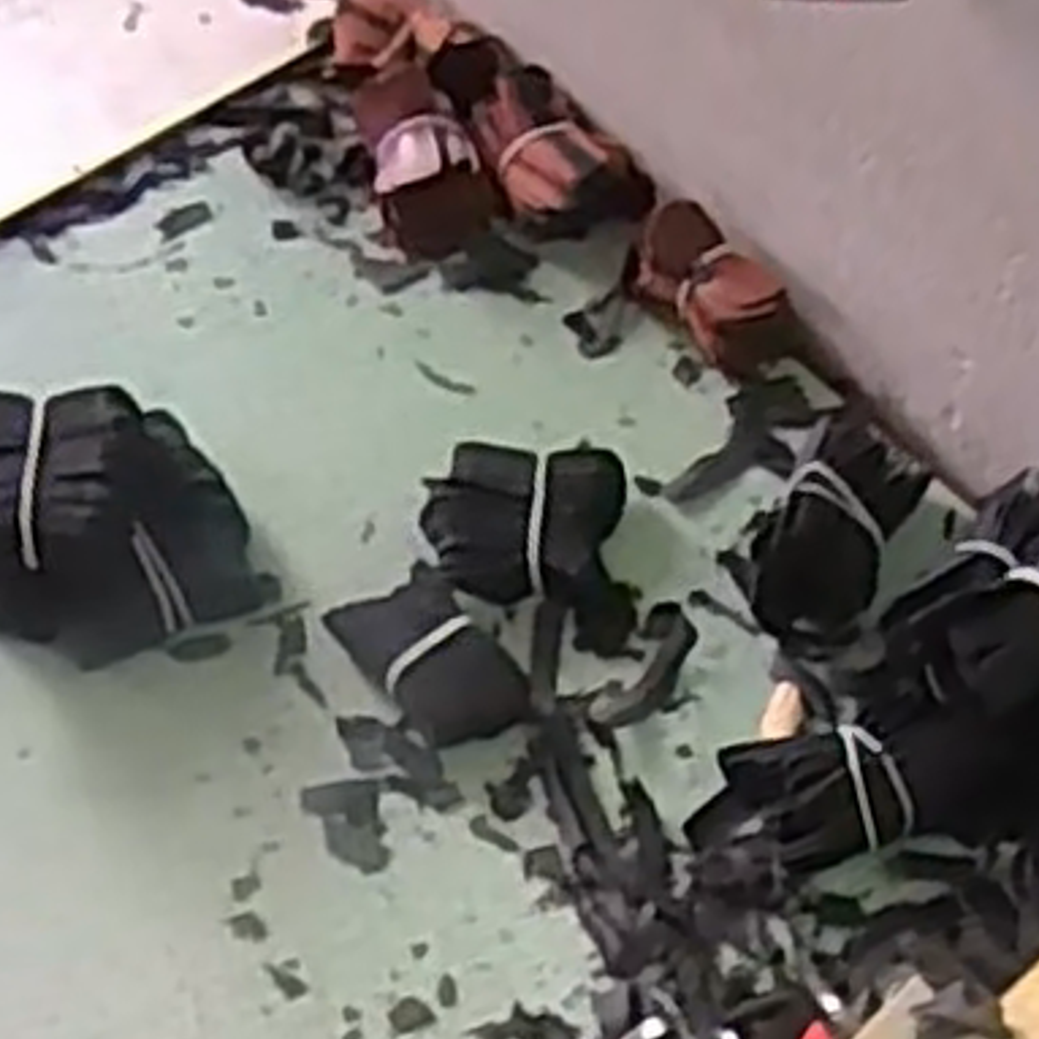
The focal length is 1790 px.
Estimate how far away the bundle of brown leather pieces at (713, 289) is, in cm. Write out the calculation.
Edges: (640, 227), (790, 357)
Actual span ~ 8.2 cm
Span in pixels = sqrt((790 - 640)**2 + (357 - 227)**2) = 198 px
Depth = focal length * actual span / span in pixels = 1790 * 8.2 / 198 = 74.1 cm
